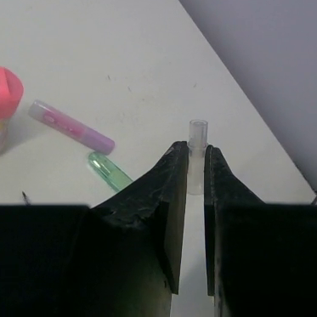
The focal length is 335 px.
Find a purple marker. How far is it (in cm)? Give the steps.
Pixel: (71, 127)
Opposite edges: (30, 106), (112, 149)
Size in pixels = sqrt((112 - 30)^2 + (149 - 106)^2) = 93 px
Real size ≈ 11.7 cm
Depth = focal length * real size / size in pixels = 335 * 11.7 / 93 = 42.1 cm
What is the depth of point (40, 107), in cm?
42.6
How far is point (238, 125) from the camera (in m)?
0.672
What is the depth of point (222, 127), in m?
0.641
